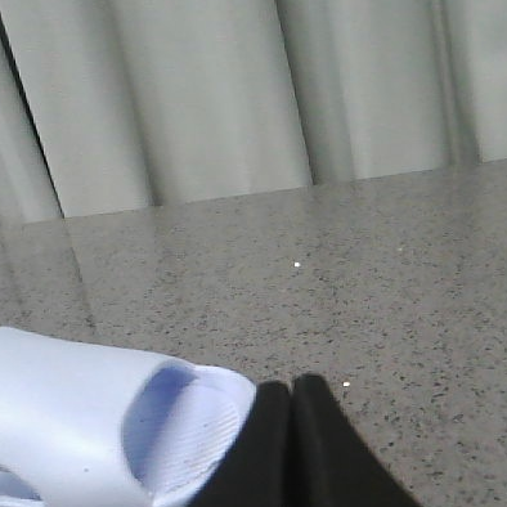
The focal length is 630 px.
What distance separates the slipper at pixel [40, 451] from the camera?

22.0 centimeters

Aligning with the slipper at pixel [40, 451]. Lateral correction? Vertical correction?

left: 8.7 centimeters, then down: 7.0 centimeters

